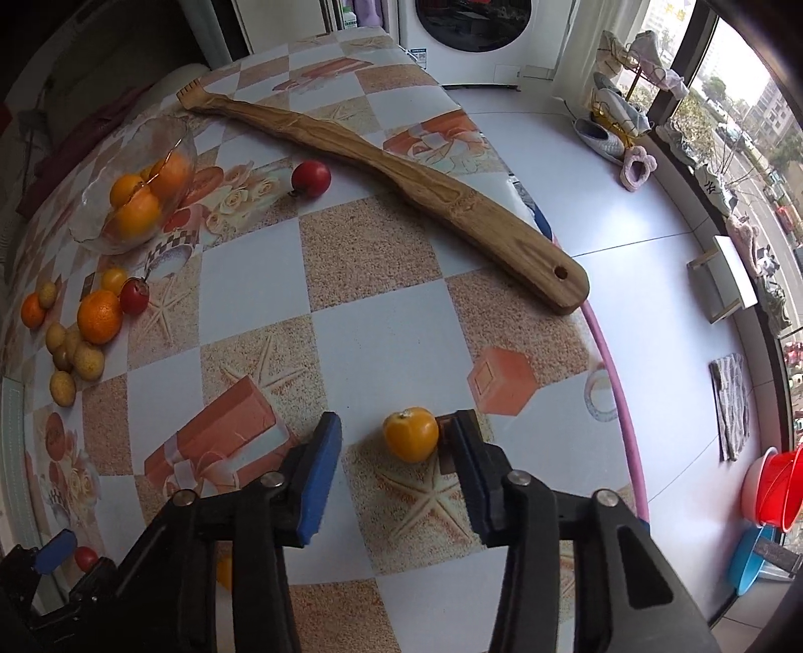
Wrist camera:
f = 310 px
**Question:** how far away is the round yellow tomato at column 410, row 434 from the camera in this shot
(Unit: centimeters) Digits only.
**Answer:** 10.9

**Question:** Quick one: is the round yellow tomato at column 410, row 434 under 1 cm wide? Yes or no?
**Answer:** No.

